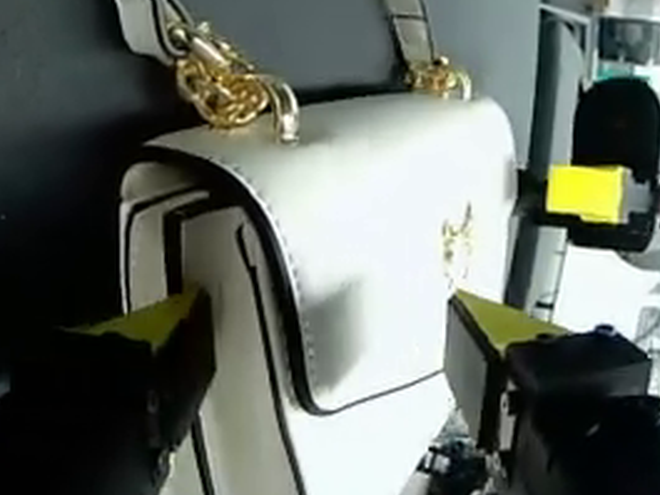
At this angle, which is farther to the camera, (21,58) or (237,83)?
(237,83)

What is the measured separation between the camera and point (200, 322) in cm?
10.4

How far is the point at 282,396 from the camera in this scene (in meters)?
0.109

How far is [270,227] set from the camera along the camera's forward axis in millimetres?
100

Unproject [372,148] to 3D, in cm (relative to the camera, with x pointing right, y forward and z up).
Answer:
(1.1, 13.7, 2.6)

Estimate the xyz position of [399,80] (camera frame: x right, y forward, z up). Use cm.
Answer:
(3.3, 24.0, 7.8)

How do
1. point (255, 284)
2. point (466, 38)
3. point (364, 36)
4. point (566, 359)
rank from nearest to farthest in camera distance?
1. point (566, 359)
2. point (255, 284)
3. point (364, 36)
4. point (466, 38)

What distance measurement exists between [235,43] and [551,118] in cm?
101.7

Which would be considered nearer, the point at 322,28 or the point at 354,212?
the point at 354,212

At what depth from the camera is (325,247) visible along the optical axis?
11.2cm

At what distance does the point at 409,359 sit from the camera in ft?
0.504

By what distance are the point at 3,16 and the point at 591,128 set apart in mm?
343

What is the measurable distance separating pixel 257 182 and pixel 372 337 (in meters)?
0.053

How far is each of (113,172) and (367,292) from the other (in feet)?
0.216

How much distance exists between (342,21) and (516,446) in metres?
0.159

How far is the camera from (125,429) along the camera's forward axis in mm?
71

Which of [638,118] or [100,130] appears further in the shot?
[638,118]

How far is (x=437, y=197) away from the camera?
16.3 cm

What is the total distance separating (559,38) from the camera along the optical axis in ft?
3.186

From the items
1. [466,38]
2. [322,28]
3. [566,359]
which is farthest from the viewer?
[466,38]

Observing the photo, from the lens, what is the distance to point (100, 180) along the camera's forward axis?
110 millimetres

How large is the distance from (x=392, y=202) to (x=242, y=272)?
5.1cm

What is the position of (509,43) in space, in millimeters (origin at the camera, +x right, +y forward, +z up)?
(174, 456, 188)
